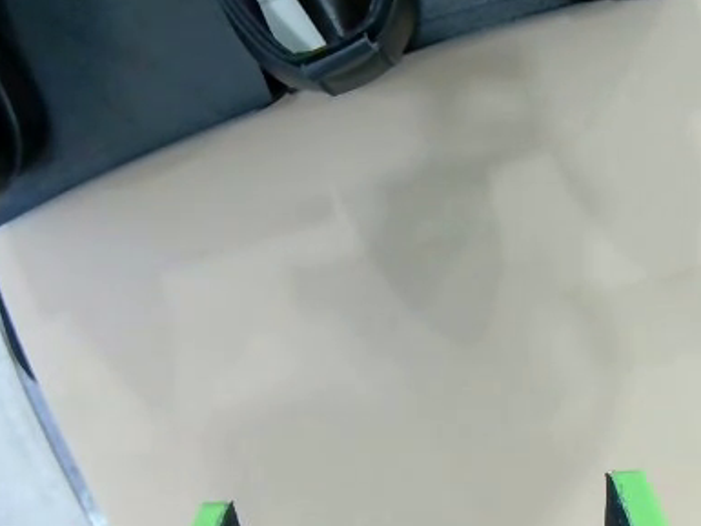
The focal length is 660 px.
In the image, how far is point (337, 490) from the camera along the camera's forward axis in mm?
406

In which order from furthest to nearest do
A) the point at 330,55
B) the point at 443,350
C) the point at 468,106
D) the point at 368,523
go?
the point at 368,523
the point at 443,350
the point at 468,106
the point at 330,55

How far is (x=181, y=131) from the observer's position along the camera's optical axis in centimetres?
31.7

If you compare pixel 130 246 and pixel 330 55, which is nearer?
pixel 330 55

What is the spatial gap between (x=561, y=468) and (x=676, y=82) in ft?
0.79

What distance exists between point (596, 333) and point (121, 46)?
0.979ft

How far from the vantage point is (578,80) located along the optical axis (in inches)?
13.14

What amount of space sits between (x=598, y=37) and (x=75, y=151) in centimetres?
28.3

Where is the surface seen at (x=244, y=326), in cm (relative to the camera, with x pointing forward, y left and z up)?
(39.5, 6.4, -3.8)

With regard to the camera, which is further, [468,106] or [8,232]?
[8,232]

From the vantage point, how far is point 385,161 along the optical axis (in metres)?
0.36

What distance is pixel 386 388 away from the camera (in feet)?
1.27

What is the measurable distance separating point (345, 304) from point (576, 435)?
0.16 m

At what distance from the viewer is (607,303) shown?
1.160 feet

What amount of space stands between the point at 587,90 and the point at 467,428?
0.21 metres

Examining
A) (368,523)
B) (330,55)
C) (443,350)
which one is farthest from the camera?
(368,523)

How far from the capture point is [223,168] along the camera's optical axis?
0.38 meters

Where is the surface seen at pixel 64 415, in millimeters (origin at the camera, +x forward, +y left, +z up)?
(434, 206, -104)

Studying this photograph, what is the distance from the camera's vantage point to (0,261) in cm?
41.8

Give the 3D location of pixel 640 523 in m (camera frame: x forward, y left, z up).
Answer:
(0.105, -0.052, -0.047)

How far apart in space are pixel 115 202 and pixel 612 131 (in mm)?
295

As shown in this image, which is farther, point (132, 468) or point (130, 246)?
point (132, 468)

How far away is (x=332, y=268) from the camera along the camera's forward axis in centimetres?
37.8
